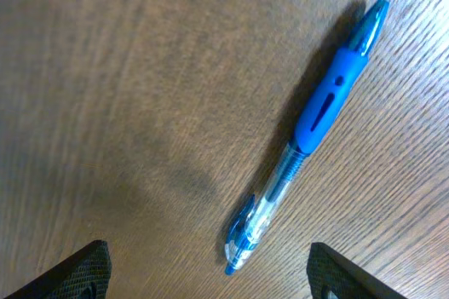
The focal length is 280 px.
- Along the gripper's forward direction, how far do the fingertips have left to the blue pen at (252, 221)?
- That'd be 3.9 cm.
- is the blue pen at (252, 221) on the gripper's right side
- Yes.
